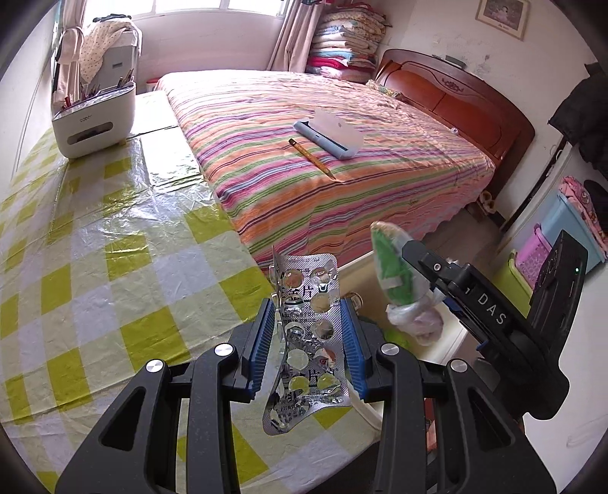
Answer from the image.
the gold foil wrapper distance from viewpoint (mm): no gold foil wrapper in view
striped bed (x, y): <323, 152>
